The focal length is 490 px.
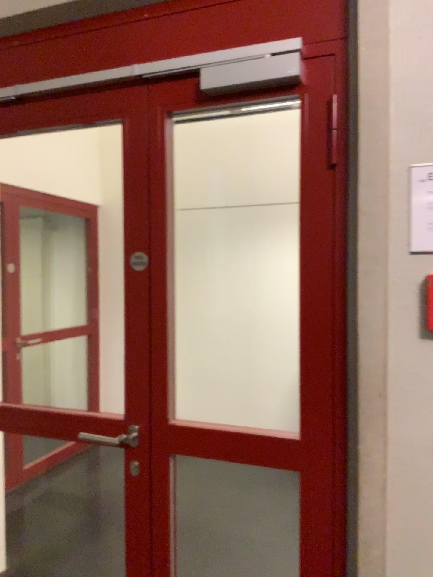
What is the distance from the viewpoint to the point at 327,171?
130 cm

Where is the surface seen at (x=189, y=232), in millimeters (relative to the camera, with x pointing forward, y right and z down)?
(4387, -237, -453)

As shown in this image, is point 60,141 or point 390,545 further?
point 60,141

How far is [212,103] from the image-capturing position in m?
1.41

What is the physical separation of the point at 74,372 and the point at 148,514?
10.6ft

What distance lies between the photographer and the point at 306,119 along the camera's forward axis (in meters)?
1.32

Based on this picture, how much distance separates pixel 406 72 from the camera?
120 cm

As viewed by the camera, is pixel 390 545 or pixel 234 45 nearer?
pixel 390 545

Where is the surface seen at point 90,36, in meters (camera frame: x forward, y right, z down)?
(1.55, -0.40, -0.79)

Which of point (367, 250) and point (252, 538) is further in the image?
point (252, 538)

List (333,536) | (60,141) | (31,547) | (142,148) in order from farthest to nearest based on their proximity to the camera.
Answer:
(60,141) → (31,547) → (142,148) → (333,536)

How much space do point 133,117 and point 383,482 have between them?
1.25m

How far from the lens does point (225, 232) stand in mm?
4270

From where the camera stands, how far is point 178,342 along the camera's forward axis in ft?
14.4

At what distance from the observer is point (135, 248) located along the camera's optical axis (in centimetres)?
152

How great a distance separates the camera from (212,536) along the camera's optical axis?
2.84 m

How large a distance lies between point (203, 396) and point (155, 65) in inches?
132

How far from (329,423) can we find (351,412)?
0.10 metres

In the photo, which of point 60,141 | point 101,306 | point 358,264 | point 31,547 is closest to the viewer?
point 358,264

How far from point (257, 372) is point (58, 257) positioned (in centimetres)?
231

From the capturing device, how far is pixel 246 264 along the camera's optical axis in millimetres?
4215

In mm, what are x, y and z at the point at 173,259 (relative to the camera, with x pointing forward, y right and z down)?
(4379, -379, -208)

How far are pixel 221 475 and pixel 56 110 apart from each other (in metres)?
2.92
